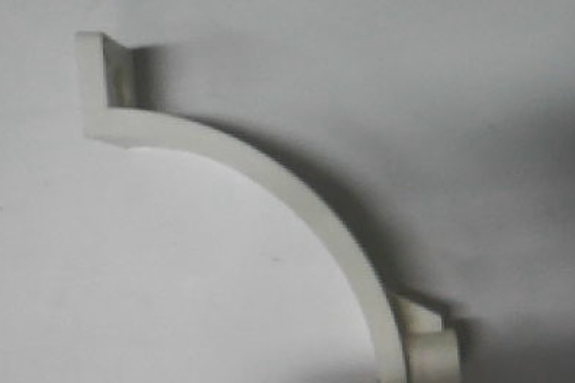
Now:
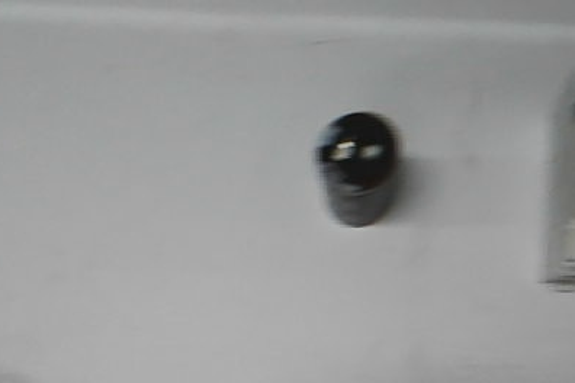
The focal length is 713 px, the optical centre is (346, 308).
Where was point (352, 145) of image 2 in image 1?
out of view
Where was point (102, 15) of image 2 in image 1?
out of view
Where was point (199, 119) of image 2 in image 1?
out of view
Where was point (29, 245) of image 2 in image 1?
out of view
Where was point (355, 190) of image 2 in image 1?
out of view
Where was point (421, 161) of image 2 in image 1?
out of view
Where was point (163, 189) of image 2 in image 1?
out of view
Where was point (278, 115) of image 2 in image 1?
out of view
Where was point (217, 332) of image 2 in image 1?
out of view
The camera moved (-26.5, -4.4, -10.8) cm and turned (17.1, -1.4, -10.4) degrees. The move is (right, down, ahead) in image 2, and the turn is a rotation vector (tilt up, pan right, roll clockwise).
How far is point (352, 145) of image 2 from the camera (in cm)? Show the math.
Same point in image 1: out of view, so can't triangulate
Depth ≈ 25.8 cm
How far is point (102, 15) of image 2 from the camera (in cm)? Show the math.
Same point in image 1: out of view, so can't triangulate
Depth ≈ 32.5 cm
